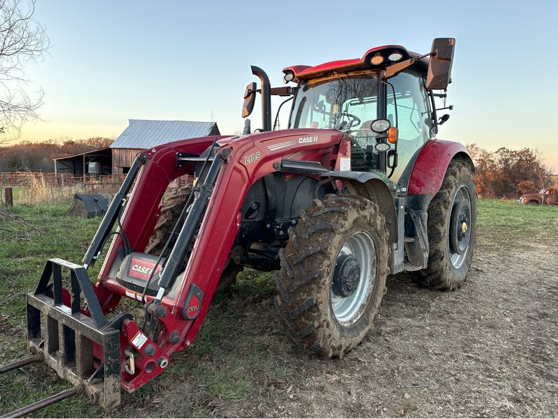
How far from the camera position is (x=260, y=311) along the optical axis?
3953 mm

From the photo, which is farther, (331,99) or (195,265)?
(331,99)

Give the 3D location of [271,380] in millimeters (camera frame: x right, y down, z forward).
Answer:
(-55, 1181, 2678)

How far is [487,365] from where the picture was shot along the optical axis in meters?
2.99

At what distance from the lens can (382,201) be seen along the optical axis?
11.9ft

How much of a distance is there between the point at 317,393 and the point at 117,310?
2311 mm

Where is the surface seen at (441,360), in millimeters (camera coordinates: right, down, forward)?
(1285, 1200, 3064)

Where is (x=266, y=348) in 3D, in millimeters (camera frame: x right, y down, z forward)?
(-103, 1127, 3123)

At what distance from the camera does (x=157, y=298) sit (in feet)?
7.89

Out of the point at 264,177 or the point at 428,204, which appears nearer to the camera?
the point at 264,177

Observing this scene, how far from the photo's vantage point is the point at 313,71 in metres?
4.23

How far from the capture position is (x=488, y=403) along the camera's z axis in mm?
2510

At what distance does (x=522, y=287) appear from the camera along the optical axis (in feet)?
16.7

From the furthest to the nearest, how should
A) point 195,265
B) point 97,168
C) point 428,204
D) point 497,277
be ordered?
point 97,168, point 497,277, point 428,204, point 195,265

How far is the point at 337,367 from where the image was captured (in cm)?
289

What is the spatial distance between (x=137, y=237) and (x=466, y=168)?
405cm

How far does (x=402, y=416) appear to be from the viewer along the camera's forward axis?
236 centimetres

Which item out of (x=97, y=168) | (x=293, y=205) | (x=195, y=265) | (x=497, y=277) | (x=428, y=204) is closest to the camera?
(x=195, y=265)

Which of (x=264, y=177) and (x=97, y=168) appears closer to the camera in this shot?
(x=264, y=177)

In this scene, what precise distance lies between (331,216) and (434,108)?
291 cm

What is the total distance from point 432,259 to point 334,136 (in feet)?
6.45

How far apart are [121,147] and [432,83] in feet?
95.4

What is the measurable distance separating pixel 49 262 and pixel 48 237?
506 centimetres
